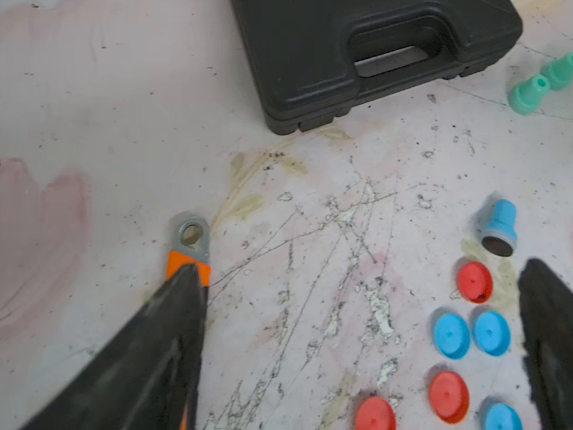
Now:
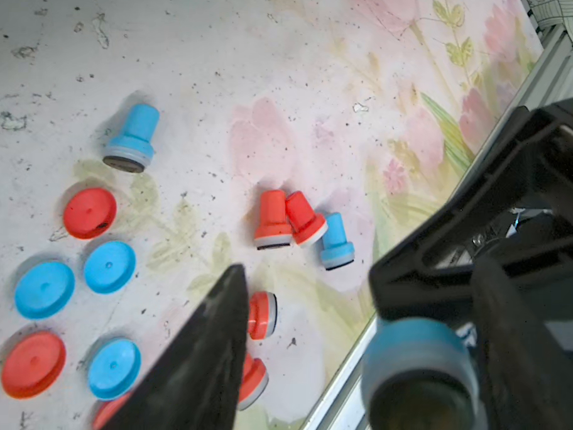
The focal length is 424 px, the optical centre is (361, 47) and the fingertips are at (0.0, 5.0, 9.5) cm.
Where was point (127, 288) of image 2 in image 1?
[504, 359]
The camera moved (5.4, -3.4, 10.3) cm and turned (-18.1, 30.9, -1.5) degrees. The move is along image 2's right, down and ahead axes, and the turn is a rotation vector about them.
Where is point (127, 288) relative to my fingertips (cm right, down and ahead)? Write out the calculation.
In image 1: (504, 359)
Lens distortion: small
Corrected for the turn = (504, 359) rotated by (18.1, -30.9, 1.5) degrees = (258, 181)
Disparity in x = 258 - 127 = 131 px
Pixels from centre = 258 - 361 = -103 px
Depth = (focal length * move right - pixels from centre * move ahead) / disparity = (424 * 5.4 - (-103) * 10.3) / 131 = (2289.6 - (-1060.9)) / 131 = 3350.5 / 131 = 25.6 cm
Right of the camera ~ -14.2 cm
Down from the camera ~ 13.7 cm
Offset = (right, down, depth) - fingertips = (-14.2, 13.7, 25.6) - (0.0, 5.0, 9.5) = (-14.2, 8.7, 16.1) cm
Would the fingertips close on that exact spot? no
